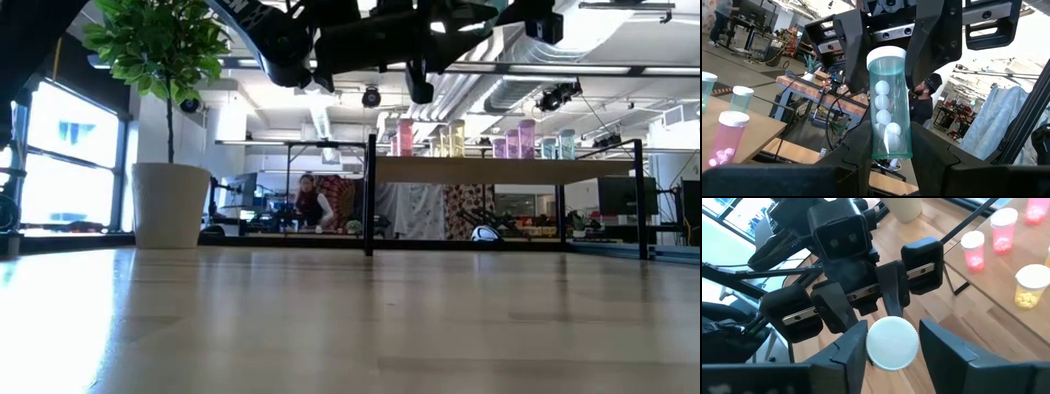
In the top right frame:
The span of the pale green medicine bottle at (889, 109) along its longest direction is 6 centimetres.
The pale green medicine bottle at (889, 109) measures 2 centimetres across.
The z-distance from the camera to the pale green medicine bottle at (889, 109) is 10 centimetres.
